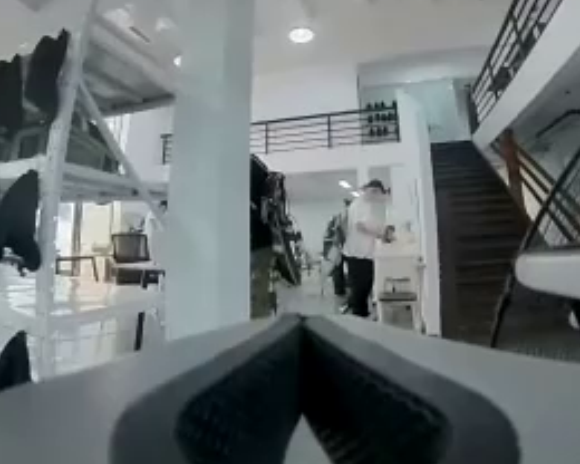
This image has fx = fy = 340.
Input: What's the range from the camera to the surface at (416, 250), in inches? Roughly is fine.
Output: approximately 126 in
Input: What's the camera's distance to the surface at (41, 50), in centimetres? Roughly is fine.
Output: approximately 71 cm
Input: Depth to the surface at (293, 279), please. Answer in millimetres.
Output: approximately 2633 mm
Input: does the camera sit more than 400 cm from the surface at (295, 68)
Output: yes
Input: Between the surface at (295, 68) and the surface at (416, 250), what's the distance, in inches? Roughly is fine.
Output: approximately 228 in
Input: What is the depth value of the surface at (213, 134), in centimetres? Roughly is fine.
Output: approximately 112 cm
